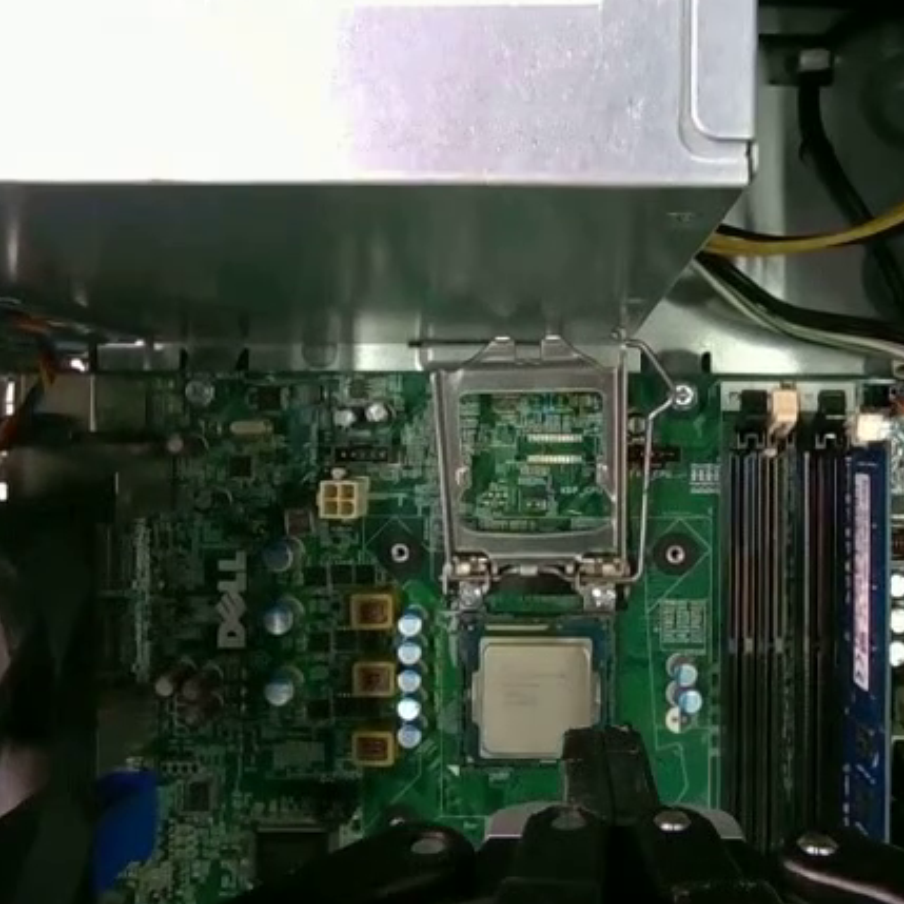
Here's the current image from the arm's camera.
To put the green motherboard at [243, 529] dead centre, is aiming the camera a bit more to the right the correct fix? no
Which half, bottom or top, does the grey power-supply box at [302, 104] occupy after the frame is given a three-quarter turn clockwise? bottom
